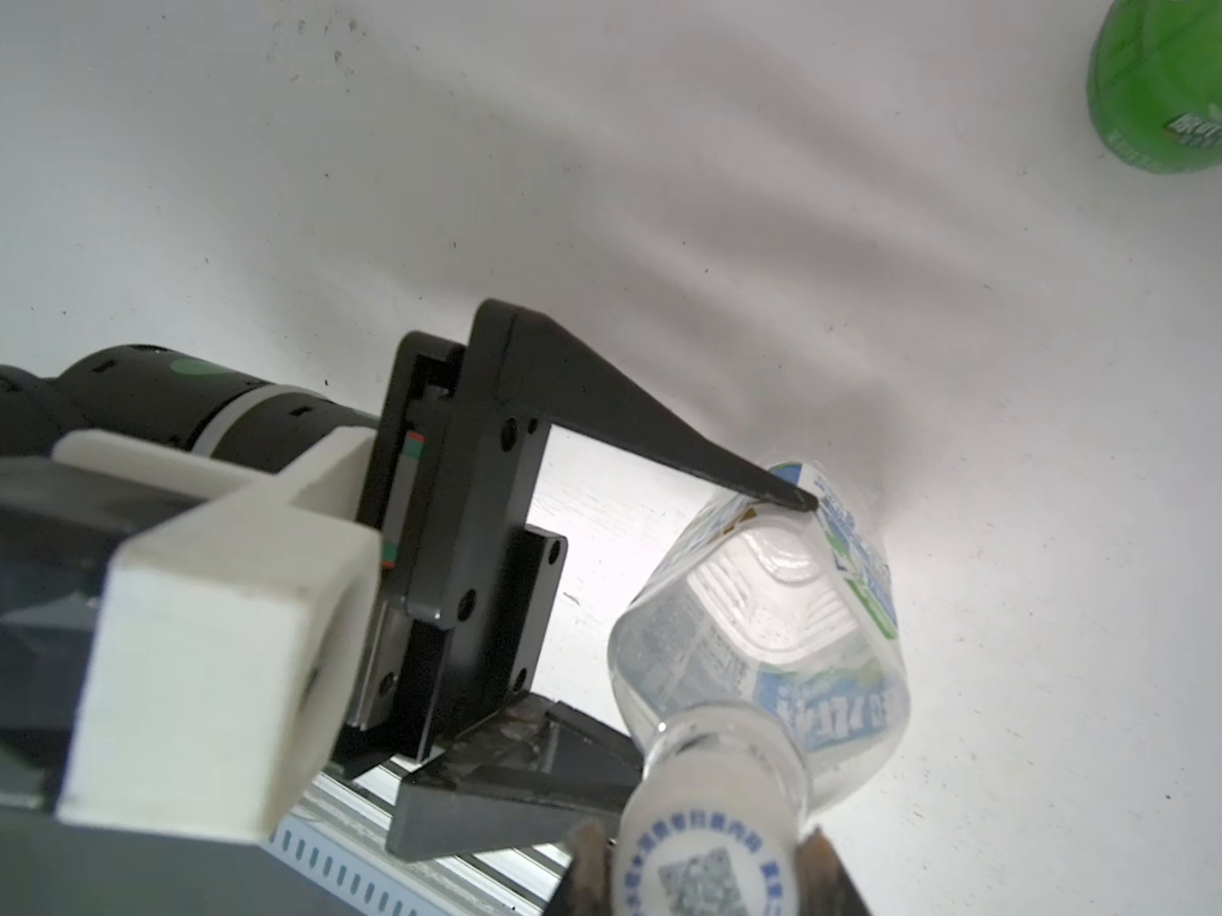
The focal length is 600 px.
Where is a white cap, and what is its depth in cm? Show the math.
Location: (703, 874)
Edge pixels: (613, 867), (793, 867)
Apparent size = 793 - 613 = 180 px
Real size ≈ 2.5 cm
Depth = focal length × real size / apparent size = 600 × 2.5 / 180 = 8.3 cm
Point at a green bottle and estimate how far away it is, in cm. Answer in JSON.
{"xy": [1210, 70], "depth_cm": 16.9}
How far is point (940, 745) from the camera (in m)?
0.30
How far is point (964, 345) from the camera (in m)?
0.25
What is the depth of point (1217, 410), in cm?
24.0
